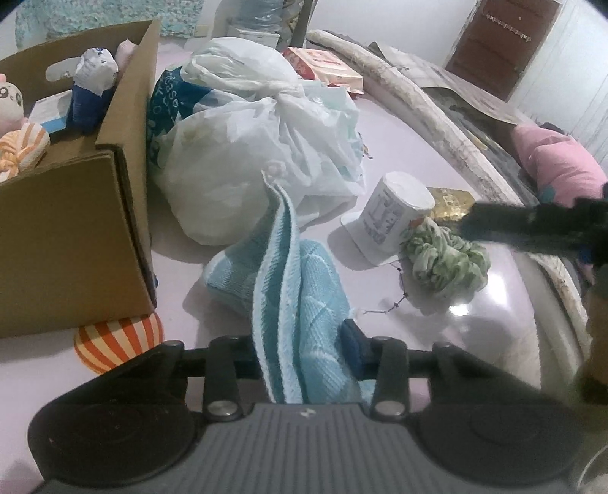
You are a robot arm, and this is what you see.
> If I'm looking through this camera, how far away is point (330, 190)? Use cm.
around 22.3 centimeters
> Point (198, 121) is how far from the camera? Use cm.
around 15.9 centimeters
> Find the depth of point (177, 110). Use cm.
around 16.4 centimeters
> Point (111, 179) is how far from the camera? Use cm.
around 7.7 centimeters
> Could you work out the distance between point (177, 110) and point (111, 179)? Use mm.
around 119 millimeters
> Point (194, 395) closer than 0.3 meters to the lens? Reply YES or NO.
YES
